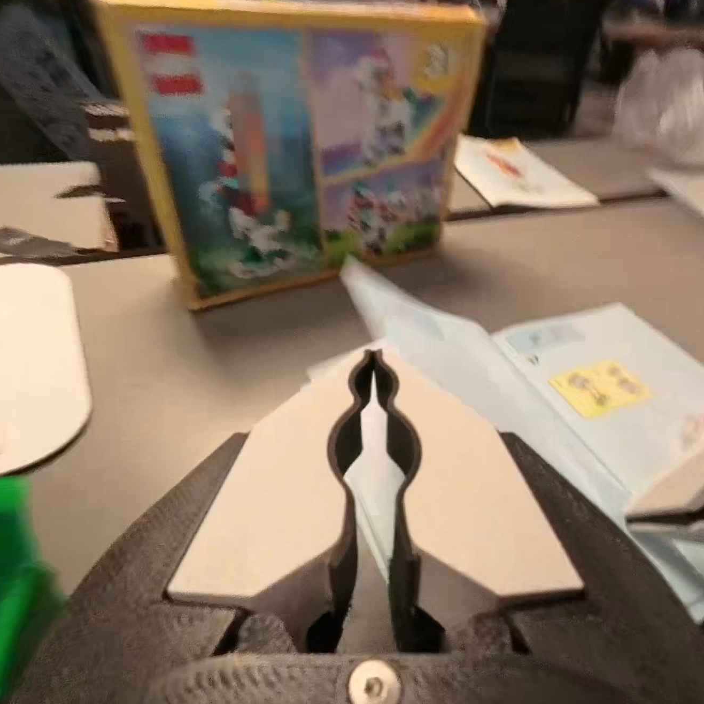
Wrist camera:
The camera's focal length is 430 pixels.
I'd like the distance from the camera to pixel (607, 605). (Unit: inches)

2.2 inches

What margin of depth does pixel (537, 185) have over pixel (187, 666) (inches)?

16.5 inches

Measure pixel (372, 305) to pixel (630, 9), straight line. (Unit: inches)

157.3 inches

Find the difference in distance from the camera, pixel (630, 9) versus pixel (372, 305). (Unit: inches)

107.6 inches

